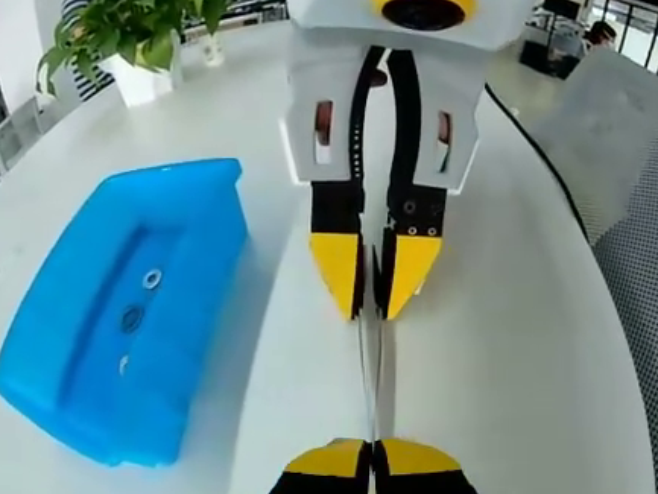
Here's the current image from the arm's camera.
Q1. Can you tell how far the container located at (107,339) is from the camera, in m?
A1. Looks like 0.160 metres.

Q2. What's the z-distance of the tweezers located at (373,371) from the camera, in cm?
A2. That's 14.0 centimetres.

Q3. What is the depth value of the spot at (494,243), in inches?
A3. I'd estimate 7.5 inches.

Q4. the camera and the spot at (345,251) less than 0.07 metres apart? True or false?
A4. False

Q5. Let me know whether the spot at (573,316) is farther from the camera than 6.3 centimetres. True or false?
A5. True

